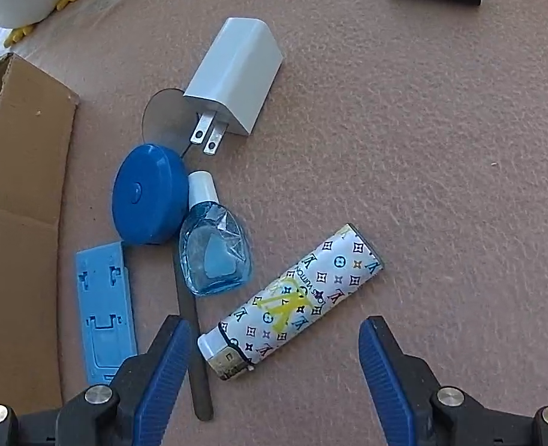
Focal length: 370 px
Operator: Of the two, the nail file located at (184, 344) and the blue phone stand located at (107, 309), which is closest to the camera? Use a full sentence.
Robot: Measured from the camera, the closer of the nail file located at (184, 344) and the blue phone stand located at (107, 309) is the nail file.
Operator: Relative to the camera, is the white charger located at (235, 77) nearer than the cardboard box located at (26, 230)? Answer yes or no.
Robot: Yes.
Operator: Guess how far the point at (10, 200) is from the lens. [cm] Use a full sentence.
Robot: In this image, the depth of the point at (10, 200) is roughly 16.3 cm.
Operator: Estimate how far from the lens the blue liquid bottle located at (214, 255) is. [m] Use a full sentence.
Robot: The z-distance from the camera to the blue liquid bottle located at (214, 255) is 0.151 m.
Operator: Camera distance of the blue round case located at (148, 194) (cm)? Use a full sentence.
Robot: The blue round case located at (148, 194) has a depth from the camera of 16.2 cm.
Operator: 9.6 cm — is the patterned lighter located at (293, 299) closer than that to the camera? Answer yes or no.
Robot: No.
